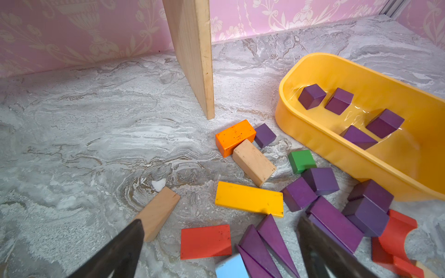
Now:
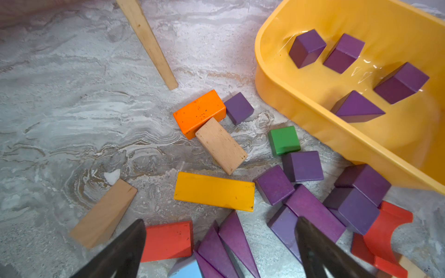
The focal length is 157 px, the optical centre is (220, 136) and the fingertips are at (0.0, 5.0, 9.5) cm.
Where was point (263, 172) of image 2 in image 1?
[287, 185]
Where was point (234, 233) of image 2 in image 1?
[271, 231]
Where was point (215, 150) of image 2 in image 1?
[250, 162]
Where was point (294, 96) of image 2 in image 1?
[311, 123]
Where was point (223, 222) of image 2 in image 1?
[258, 225]
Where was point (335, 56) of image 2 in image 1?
[333, 102]
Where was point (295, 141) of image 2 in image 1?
[311, 161]
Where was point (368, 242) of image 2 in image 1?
[384, 246]
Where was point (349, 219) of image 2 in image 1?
[365, 222]
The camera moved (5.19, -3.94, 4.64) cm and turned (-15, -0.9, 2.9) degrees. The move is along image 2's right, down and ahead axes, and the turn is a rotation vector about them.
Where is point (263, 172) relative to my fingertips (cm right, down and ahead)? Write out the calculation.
Match in image 1: (287, 185)
Lens distortion: small
With the camera's turn undone = (287, 185) rotated by (15, 0.9, -2.9) degrees = (288, 139)
Parallax in y = 139 - 172 = -33 px
Pixels from centre = 139 - 136 = 3 px
Depth = (focal length × move down - pixels from centre × move ahead) / parallax = (157 × (-3.94) - 3 × 4.64) / (-33) = (-618.58 - 13.92) / (-33) = -632.5 / (-33) = 19.2 cm
Right of the camera ≈ 5.3 cm
Down from the camera ≈ 4.1 cm
Offset = (right, down, depth) - fingertips = (5.3, 4.1, 19.2) - (0.0, 5.0, 9.5) = (5.3, -0.9, 9.7) cm
Between the fingers? no
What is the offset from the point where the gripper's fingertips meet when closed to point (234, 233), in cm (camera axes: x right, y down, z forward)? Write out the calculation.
Match in image 1: (271, 231)
Lens distortion: small
With the camera's turn undone = (271, 231) rotated by (15, 0.9, -2.9) degrees = (271, 180)
Parallax in y = 180 - 233 = -53 px
Pixels from centre = 180 - 136 = 44 px
Depth = (focal length × move down - pixels from centre × move ahead) / parallax = (157 × (-3.94) - 44 × 4.64) / (-53) = (-618.58 - 204.16) / (-53) = -822.74 / (-53) = 15.5 cm
Right of the camera ≈ 1.4 cm
Down from the camera ≈ 9.0 cm
Offset = (right, down, depth) - fingertips = (1.4, 9.0, 15.5) - (0.0, 5.0, 9.5) = (1.4, 4.0, 6.0) cm
Between the fingers? no
